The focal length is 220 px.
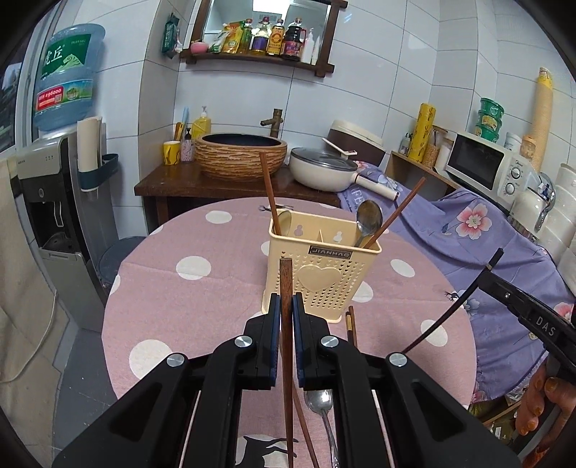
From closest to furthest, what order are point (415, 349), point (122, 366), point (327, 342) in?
point (327, 342)
point (122, 366)
point (415, 349)

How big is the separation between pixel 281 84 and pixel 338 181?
2.070 ft

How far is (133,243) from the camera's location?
777mm

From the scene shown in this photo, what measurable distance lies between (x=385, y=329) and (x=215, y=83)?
1214mm

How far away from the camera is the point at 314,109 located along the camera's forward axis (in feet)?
3.37

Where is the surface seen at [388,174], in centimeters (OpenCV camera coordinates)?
(65.6, -43.7, 128.1)

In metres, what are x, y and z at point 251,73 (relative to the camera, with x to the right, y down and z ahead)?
(-0.180, -0.848, 0.867)

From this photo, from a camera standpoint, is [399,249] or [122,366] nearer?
[122,366]

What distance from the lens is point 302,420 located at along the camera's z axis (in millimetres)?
204

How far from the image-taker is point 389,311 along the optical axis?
0.38 m

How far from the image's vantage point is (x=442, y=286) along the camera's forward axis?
469mm

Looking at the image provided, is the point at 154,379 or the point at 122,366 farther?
the point at 122,366

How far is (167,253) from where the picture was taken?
41.3 centimetres

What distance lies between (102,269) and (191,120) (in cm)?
83.6

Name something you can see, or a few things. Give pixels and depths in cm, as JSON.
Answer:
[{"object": "spoon", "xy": [368, 220], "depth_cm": 29.1}, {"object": "polka-dot bench", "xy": [173, 306], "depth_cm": 31.4}, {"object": "brown wooden chopstick", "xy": [286, 288], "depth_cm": 12.0}, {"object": "cream utensil holder", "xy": [324, 277], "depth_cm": 28.6}]

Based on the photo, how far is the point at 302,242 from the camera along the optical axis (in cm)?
25.3

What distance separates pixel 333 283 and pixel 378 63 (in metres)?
1.30

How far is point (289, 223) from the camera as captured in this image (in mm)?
315
